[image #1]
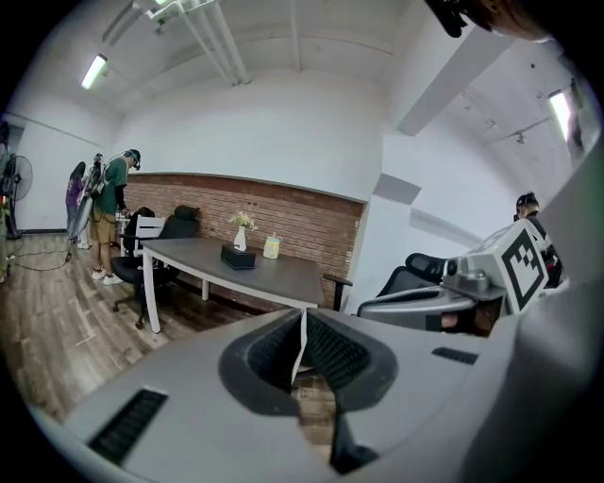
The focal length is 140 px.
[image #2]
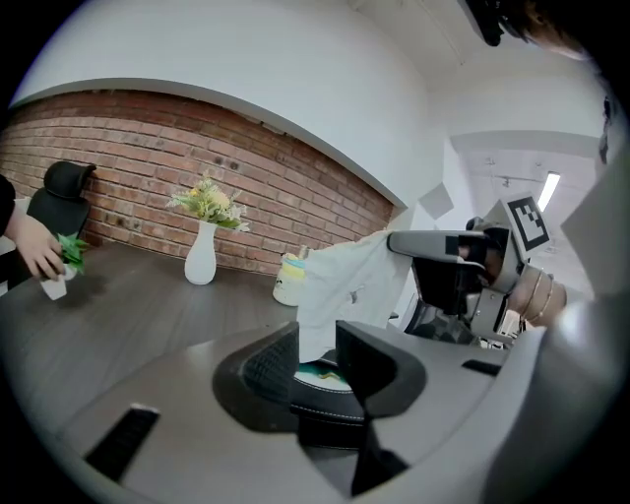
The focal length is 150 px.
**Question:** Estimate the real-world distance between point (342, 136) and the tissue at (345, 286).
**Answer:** 74.0 centimeters

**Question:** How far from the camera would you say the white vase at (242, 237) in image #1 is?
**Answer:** 122.9 centimeters

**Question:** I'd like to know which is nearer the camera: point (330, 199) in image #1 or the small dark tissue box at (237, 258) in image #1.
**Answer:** the small dark tissue box at (237, 258) in image #1

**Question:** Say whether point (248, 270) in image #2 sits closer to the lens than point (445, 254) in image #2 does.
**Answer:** nope

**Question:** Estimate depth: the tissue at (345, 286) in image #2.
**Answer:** 15.6 centimeters

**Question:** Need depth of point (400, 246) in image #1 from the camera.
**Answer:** 115.8 centimeters

